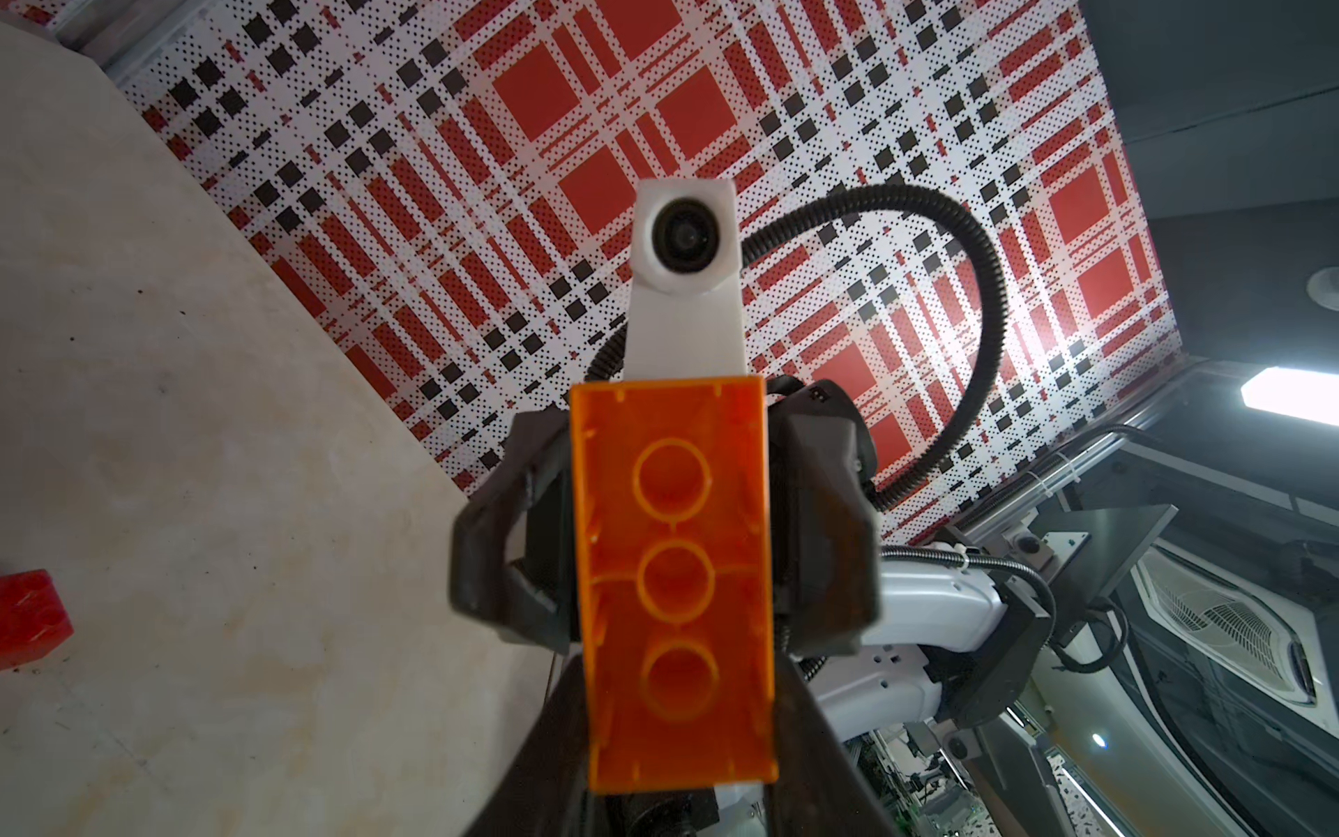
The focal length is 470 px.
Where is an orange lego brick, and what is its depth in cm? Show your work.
Location: (667, 440)
Edge pixels: (578, 588), (771, 581)
Size in the image = sqrt((771 - 578)^2 + (588 - 581)^2) = 193 px
True size: about 3.3 cm
Distance from the camera = focal length * true size / size in the image = 470 * 3.3 / 193 = 8.0 cm
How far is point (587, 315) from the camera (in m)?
0.598
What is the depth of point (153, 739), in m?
0.222
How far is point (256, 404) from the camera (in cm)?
37.9
